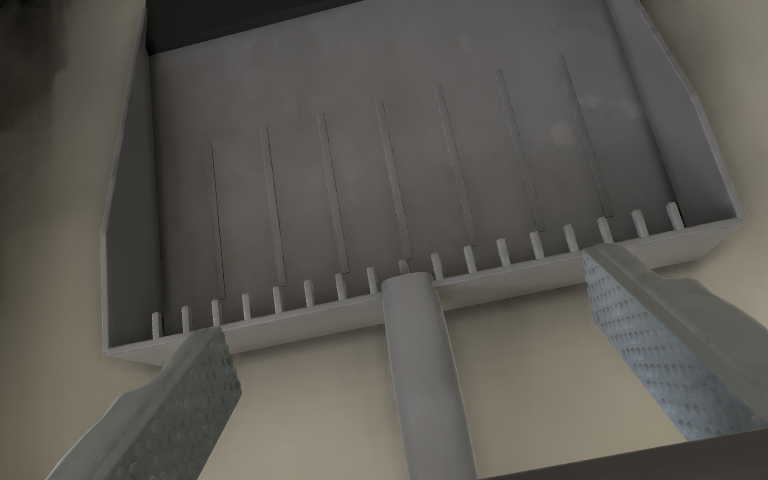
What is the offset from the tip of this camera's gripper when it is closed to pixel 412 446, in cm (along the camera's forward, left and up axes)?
(1.6, -0.3, -4.3)

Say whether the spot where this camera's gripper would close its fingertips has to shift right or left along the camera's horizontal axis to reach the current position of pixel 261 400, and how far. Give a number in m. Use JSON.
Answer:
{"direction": "left", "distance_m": 0.061}

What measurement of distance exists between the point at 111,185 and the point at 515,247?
0.181 meters

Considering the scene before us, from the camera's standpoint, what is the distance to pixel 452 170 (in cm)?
28.2

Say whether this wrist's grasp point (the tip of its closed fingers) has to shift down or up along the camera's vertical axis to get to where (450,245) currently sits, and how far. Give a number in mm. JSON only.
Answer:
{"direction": "up", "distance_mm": 23}

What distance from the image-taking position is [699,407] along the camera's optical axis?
11.0 centimetres

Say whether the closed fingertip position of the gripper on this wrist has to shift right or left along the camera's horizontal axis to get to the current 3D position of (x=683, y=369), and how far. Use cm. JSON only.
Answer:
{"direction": "right", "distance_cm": 5.0}

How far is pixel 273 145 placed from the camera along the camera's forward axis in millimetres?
301

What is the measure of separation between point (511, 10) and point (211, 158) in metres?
0.169

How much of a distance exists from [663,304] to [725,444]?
6.5cm

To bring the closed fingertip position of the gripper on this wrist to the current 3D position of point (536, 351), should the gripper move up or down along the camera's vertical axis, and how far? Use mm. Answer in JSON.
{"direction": "down", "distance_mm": 22}

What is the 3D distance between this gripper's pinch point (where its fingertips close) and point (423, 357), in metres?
0.030

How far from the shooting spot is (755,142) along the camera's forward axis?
0.267m

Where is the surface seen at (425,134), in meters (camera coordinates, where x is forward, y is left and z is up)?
(0.290, -0.020, 0.051)

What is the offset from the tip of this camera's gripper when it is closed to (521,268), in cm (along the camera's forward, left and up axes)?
(3.5, -4.4, 1.5)

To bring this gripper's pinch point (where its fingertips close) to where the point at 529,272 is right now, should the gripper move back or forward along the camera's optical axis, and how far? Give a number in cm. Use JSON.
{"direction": "forward", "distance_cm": 4.1}

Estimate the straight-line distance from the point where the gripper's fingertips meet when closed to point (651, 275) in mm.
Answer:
72

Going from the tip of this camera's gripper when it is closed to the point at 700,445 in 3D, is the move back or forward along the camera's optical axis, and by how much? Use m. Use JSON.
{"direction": "back", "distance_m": 0.116}

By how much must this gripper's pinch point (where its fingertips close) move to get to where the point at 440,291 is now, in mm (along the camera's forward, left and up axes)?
(45, -15, 6)

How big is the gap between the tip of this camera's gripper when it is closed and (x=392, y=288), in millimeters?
38
